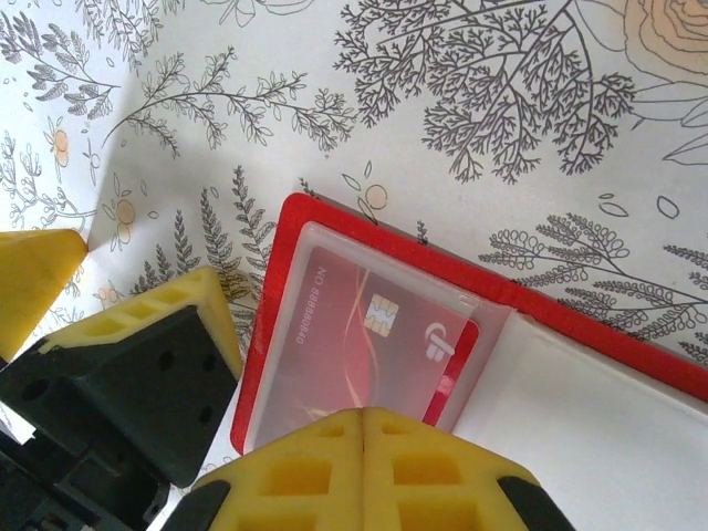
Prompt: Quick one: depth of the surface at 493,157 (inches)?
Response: Roughly 4.4 in from the viewpoint.

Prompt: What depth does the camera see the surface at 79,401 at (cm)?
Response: Approximately 10.4 cm.

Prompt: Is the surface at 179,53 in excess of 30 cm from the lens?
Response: No

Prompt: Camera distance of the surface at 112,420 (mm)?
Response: Roughly 110 mm from the viewpoint.

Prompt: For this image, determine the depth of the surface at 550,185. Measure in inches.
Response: It's roughly 4.1 in from the lens.

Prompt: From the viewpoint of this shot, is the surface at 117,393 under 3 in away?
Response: No

